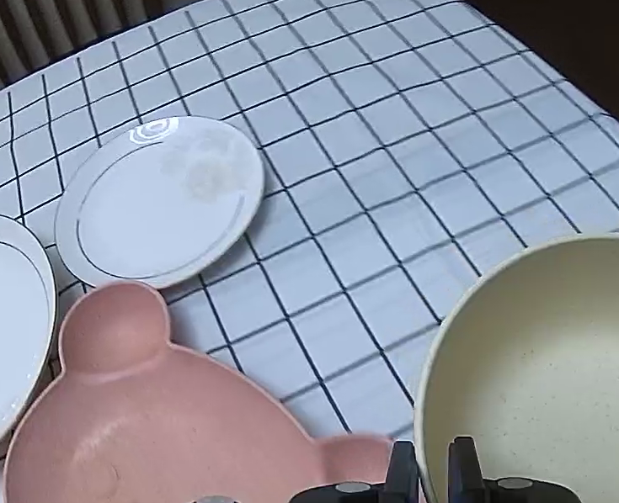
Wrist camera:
Pixel column 204, row 56 lies at roughly 55.0 centimeters from the camera.
For pixel column 566, row 337 versus pixel column 165, row 429, the deeper object is pixel column 165, row 429.
Pixel column 162, row 82 has a depth from the camera of 53.6 centimeters.
The camera depth at pixel column 450, row 171 is 43.3 centimeters.
The distance from the camera to pixel column 184, row 408 is 34.5 centimeters.
